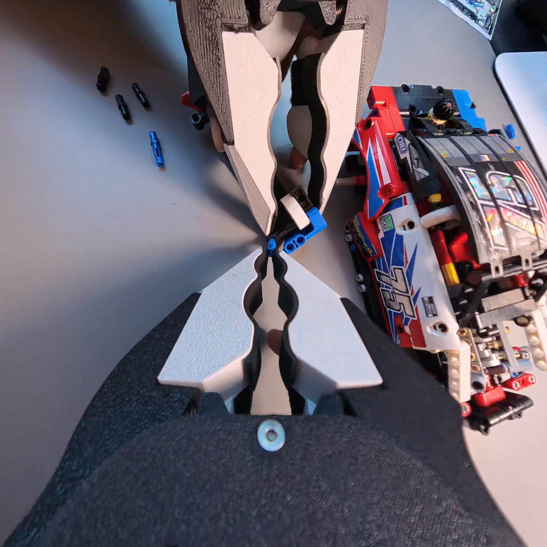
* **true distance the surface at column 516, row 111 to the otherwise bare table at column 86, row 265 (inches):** 17
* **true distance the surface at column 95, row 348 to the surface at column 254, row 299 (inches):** 4
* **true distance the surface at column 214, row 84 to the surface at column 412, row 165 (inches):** 5
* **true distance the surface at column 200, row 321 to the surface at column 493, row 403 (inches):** 8
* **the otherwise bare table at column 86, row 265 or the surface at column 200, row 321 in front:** surface at column 200, row 321
